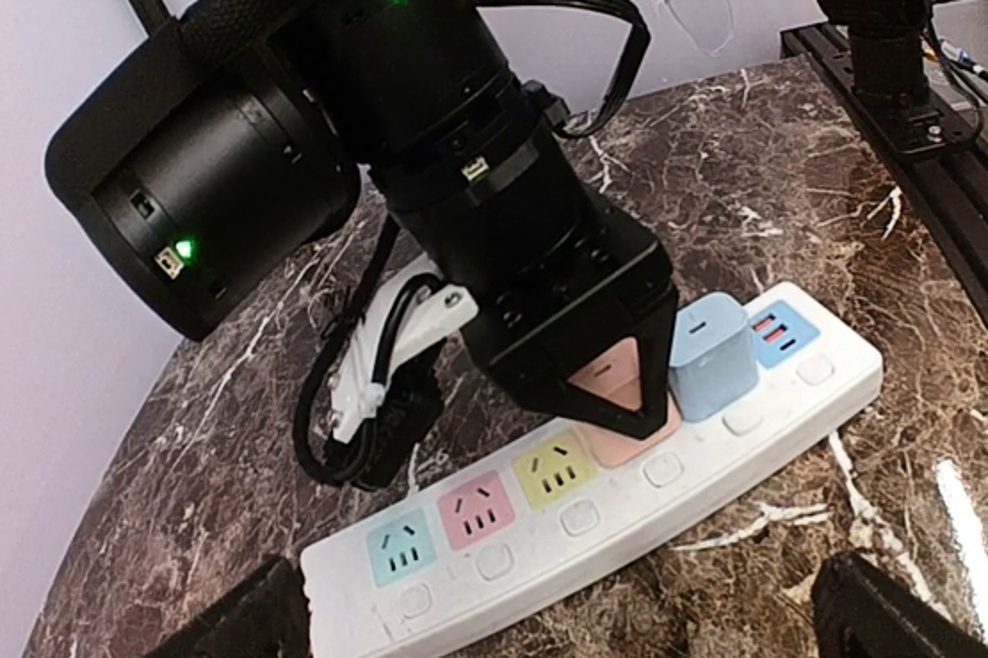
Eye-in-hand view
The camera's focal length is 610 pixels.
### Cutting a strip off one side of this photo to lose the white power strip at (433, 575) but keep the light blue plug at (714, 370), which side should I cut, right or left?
Left

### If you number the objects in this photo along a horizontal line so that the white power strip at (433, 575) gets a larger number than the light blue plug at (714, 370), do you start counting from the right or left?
Right

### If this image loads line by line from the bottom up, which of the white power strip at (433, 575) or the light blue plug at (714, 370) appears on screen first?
The white power strip

